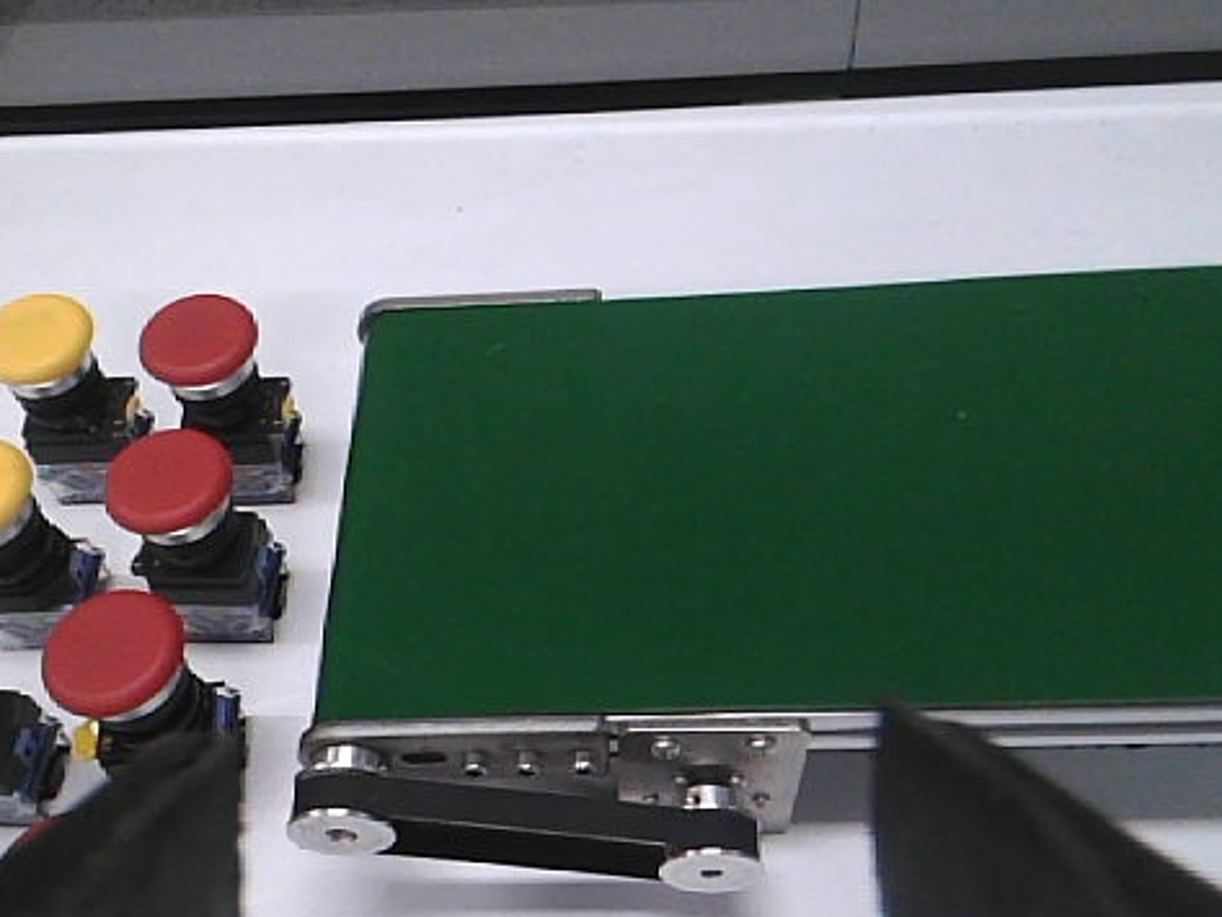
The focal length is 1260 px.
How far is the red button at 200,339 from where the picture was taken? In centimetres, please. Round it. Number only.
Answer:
41
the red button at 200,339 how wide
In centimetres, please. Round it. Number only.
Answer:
4
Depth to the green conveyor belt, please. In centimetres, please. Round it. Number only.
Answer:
35
